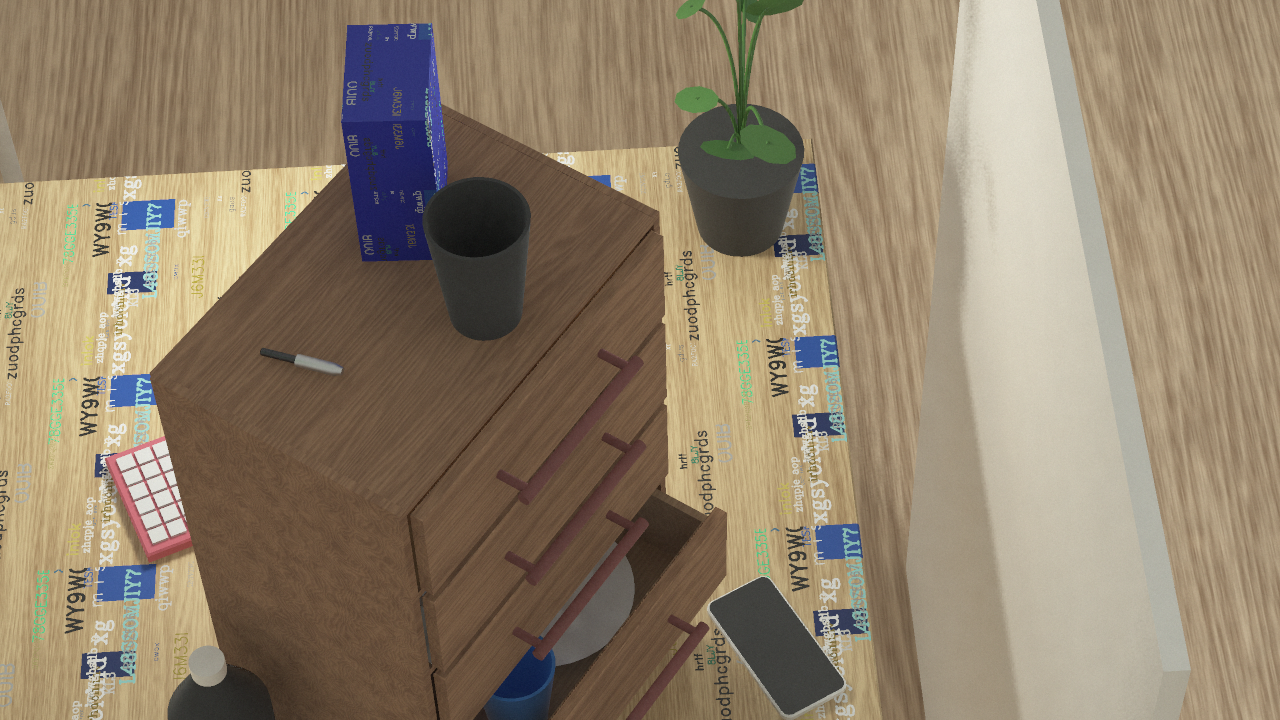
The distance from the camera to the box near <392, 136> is 7.2 ft.
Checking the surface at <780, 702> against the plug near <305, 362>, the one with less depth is the plug near <305, 362>.
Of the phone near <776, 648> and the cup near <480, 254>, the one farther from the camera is the phone.
